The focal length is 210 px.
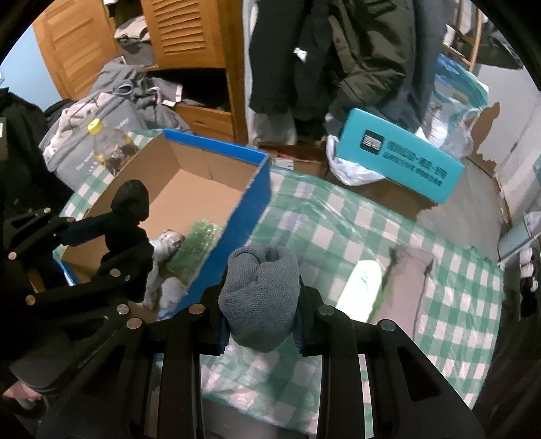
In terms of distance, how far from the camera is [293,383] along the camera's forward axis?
0.221 metres

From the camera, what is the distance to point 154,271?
0.918 feet

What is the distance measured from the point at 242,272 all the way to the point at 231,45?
2.477 feet

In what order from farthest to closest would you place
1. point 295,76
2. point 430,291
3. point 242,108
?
point 242,108 → point 295,76 → point 430,291

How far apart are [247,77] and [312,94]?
24.9 cm

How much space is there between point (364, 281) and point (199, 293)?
246 mm

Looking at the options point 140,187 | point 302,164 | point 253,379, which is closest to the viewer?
point 140,187

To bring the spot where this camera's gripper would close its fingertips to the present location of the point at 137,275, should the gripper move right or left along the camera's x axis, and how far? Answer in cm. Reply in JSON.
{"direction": "left", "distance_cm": 8.8}

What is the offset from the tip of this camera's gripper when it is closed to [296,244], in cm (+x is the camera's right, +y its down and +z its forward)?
(5.2, 0.4, 18.9)

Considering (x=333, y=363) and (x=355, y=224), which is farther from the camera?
(x=355, y=224)

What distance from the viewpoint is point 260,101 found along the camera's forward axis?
521mm

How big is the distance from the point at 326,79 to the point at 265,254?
1.805 feet

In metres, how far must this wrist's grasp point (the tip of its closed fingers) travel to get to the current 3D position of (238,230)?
0.148

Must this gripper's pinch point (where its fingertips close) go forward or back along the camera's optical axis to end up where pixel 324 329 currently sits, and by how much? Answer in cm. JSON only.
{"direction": "back", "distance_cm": 5.9}

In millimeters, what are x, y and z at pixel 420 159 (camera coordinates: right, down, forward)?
(383, -143, 383)

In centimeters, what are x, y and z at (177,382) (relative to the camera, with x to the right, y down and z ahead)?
(-2.4, 4.7, 4.2)

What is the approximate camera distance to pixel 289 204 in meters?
0.357

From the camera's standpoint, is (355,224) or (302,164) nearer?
(355,224)

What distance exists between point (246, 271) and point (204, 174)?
1.112ft

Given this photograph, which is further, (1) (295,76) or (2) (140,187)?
(1) (295,76)

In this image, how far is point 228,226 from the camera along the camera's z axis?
231 mm

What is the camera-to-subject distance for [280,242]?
12.64 inches

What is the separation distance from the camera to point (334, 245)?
32.5 centimetres

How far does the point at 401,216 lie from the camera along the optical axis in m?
0.331

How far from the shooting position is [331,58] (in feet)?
1.305

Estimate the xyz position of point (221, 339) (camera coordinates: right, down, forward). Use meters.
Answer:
(-0.015, 0.047, 0.070)

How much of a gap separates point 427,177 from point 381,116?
195mm
